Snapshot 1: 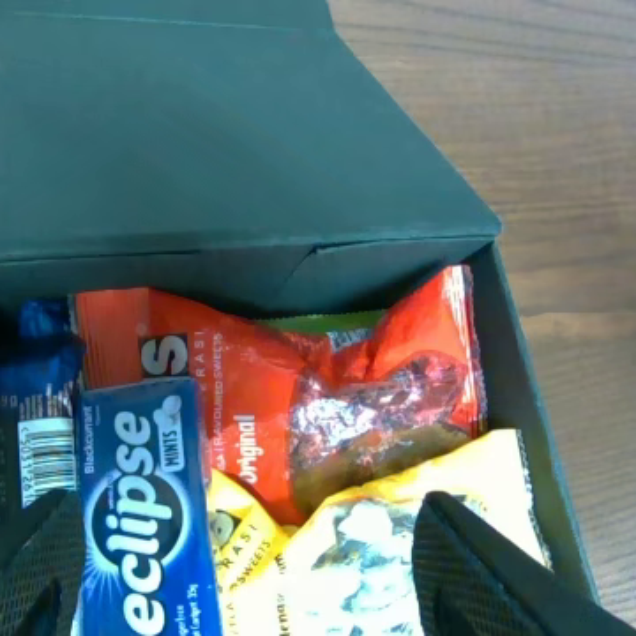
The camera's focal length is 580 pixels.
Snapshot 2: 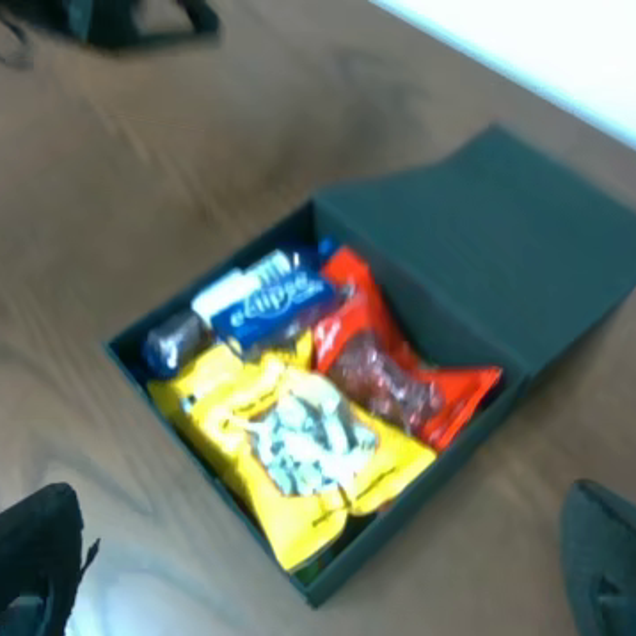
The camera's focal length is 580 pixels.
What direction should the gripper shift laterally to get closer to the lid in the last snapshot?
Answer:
right
